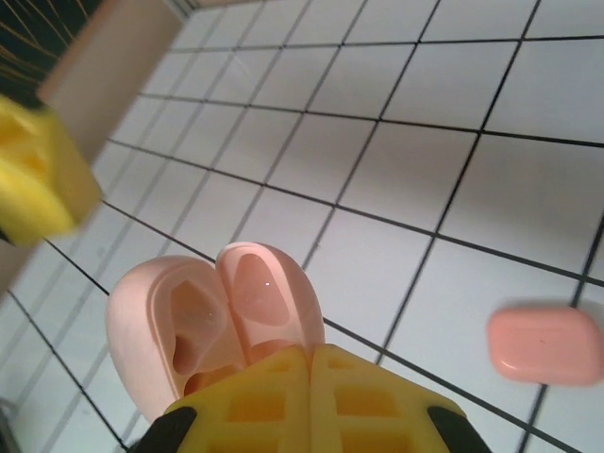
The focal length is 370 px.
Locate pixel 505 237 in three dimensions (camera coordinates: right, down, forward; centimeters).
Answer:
(14.9, 0.5, 27.1)

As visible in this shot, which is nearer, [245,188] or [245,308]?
[245,308]

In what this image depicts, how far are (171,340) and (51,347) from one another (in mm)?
536

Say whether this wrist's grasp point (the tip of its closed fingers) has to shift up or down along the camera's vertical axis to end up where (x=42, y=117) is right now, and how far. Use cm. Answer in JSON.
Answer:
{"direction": "up", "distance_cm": 6.7}

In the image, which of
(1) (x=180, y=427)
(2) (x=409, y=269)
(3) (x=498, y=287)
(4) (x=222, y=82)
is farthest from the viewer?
(4) (x=222, y=82)

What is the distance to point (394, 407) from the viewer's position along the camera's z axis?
65mm

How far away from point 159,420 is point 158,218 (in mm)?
465

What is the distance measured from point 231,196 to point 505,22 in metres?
0.329

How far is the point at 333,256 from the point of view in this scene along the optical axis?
0.337 meters

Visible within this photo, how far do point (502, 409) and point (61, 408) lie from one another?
46.4cm

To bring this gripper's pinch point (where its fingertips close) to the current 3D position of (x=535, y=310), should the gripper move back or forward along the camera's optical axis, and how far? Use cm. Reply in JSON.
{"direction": "forward", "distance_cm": 13.7}

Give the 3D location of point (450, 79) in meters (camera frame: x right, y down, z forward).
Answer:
(0.142, -0.144, 0.353)

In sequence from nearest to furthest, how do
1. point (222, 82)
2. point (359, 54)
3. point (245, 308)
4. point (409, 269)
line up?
1. point (245, 308)
2. point (409, 269)
3. point (359, 54)
4. point (222, 82)

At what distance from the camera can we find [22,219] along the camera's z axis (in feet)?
0.331

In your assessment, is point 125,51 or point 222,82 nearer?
point 222,82

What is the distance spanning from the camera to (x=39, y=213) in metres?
0.099

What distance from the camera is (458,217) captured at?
29.5 cm

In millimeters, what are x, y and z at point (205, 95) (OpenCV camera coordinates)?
(-146, -204, 562)

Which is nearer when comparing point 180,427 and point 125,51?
point 180,427

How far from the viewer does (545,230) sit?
26.0 centimetres

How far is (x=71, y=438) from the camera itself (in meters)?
0.405

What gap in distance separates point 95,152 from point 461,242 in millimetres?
645

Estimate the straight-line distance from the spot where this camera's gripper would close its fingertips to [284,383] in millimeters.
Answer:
23

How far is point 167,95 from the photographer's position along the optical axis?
622 mm

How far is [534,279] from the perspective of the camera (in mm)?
251

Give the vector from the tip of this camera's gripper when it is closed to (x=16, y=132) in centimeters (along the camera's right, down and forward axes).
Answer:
(-8.3, -6.2, 1.2)
